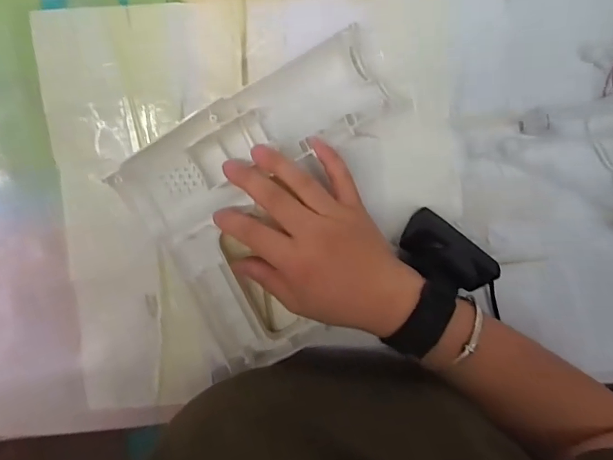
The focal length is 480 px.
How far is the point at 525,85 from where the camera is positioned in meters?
0.341

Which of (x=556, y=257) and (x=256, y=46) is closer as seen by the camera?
(x=256, y=46)

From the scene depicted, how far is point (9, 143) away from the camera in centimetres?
35.0

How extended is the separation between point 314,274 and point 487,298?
6.14 inches

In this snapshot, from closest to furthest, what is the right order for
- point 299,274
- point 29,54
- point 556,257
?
point 299,274 → point 29,54 → point 556,257

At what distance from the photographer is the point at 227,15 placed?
336 mm

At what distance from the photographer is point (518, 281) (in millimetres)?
505

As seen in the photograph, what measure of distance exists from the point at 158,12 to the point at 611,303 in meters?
0.447

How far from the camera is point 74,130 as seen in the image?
34.8cm

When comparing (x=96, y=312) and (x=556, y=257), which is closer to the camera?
(x=96, y=312)

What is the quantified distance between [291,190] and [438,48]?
5.80 inches

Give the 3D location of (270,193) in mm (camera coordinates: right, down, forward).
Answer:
(-23, -24, 312)

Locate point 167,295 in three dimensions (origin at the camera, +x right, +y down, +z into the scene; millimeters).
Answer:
(-106, 50, 367)

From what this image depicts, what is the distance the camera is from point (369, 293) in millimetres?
303

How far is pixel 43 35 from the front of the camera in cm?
33.5

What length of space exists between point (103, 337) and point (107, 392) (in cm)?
4.4

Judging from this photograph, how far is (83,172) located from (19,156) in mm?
48

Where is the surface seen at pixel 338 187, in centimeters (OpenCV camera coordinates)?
(2.2, -2.9, 32.7)

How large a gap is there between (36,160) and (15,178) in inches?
0.86

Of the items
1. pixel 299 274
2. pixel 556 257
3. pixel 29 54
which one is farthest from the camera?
pixel 556 257

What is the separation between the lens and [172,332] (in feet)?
1.221

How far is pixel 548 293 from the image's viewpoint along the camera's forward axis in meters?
0.482

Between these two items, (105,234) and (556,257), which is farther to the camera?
(556,257)
